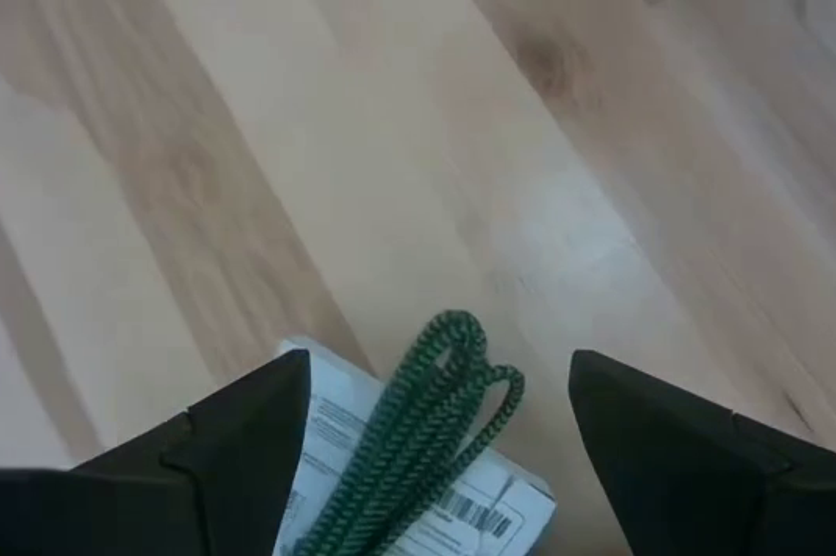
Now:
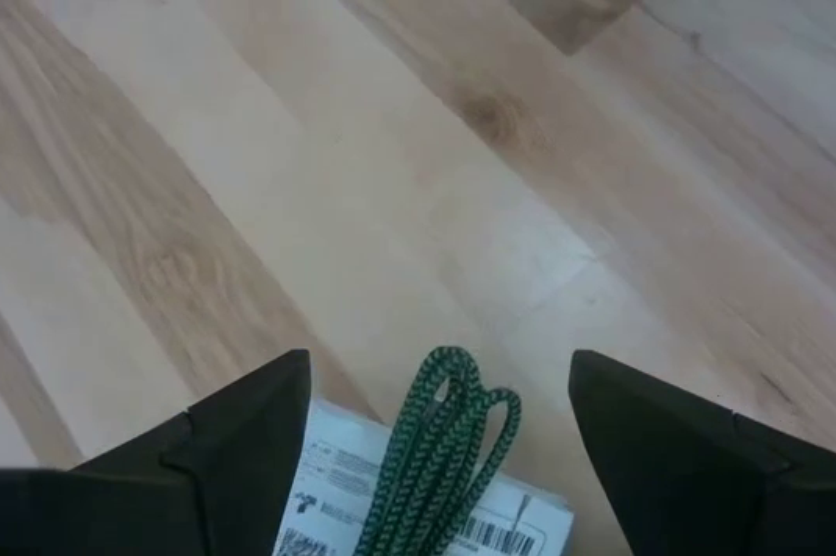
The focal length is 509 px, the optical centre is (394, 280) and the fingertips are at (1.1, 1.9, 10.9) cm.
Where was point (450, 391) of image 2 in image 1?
[451, 359]
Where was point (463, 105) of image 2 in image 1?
[519, 46]
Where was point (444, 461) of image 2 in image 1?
[433, 432]
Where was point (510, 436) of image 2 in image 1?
[506, 416]
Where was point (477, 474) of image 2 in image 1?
[465, 447]
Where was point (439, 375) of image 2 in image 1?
[443, 342]
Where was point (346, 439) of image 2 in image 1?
[334, 389]
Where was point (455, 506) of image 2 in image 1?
[436, 477]
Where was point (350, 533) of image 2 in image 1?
[324, 483]
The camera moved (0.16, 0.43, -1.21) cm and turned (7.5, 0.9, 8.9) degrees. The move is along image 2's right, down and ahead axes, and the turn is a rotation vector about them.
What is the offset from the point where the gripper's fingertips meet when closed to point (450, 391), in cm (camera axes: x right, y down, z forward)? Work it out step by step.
Same point in image 1: (451, 359)
Lens distortion: small
Without the rotation = (451, 359) rotated by (-7.5, -0.9, -8.9) degrees = (462, 419)
Disparity in y = 419 - 391 = 28 px
Pixels from centre = 419 - 280 = 139 px
Depth = (focal length * move down - pixels from centre * move ahead) / disparity = (509 * 0.43 - 139 * (-1.21)) / 28 = (218.87 - (-168.19)) / 28 = 387.06 / 28 = 13.8 cm
Right of the camera = (x - centre x) * depth / focal length = (450 - 394) * 13.8 / 509 = 1.5 cm
Down from the camera = (y - centre y) * depth / focal length = (391 - 280) * 13.8 / 509 = 3.0 cm
From the fingertips = (right, down, depth) - fingertips = (1.5, 3.0, 13.8) - (1.1, 1.9, 10.9) = (0.4, 1.1, 2.9) cm
Between the fingers? no
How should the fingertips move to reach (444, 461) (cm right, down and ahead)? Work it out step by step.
Same point in image 1: (433, 432)
Lens distortion: small
Without the rotation = (433, 432) rotated by (-7.5, -0.9, -8.9) degrees = (456, 500)
Disparity in y = 500 - 461 = 39 px
Pixels from centre = 500 - 280 = 220 px
Depth = (focal length * move down - pixels from centre * move ahead) / disparity = (509 * 0.43 - 220 * (-1.21)) / 39 = (218.87 - (-266.2)) / 39 = 485.07 / 39 = 12.4 cm
Right of the camera = (x - centre x) * depth / focal length = (444 - 394) * 12.4 / 509 = 1.2 cm
Down from the camera = (y - centre y) * depth / focal length = (461 - 280) * 12.4 / 509 = 4.4 cm
From the fingertips = (right, down, depth) - fingertips = (1.2, 4.4, 12.4) - (1.1, 1.9, 10.9) = (0.1, 2.5, 1.5) cm
Between the fingers? no
